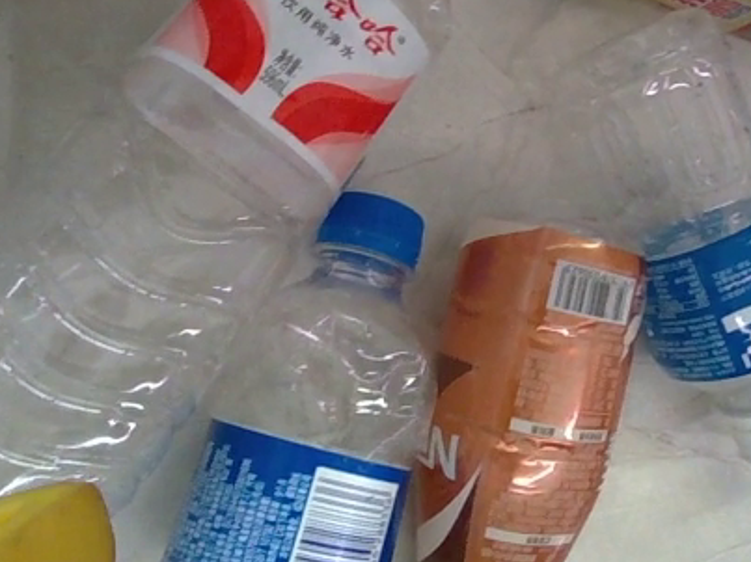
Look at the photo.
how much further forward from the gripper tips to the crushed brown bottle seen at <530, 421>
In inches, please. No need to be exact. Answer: 4 inches
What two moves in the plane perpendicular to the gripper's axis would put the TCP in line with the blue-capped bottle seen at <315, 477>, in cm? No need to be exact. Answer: Left by 4 centimeters, then down by 5 centimeters
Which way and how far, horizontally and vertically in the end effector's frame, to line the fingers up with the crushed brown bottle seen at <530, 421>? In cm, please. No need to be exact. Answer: Right by 2 centimeters, then down by 6 centimeters
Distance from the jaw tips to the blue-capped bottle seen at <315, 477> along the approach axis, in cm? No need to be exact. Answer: 6 centimeters
